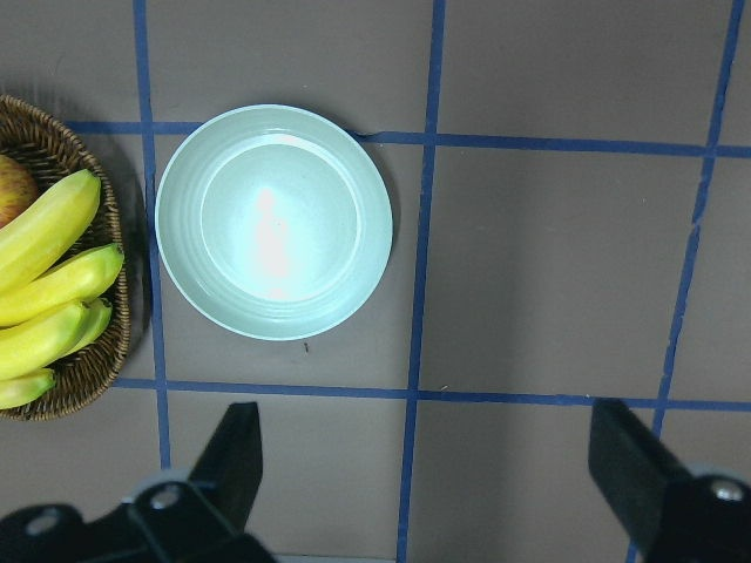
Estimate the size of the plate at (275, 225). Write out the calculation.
True size ≈ 19.5 cm
Edge pixels: (188, 137), (358, 307)
Size in the image = √((358 - 188)² + (307 - 137)²) = 240 px
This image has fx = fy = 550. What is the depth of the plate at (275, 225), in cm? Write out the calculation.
Depth = focal length × true size / size in the image = 550 × 19.5 / 240 = 44.7 cm
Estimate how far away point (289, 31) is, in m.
0.440
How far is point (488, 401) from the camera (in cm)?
52.1
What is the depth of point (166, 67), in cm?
44.6
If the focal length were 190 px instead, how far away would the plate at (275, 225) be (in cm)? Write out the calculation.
Depth = focal length × true size / size in the image = 190 × 19.5 / 240 = 15.4 cm
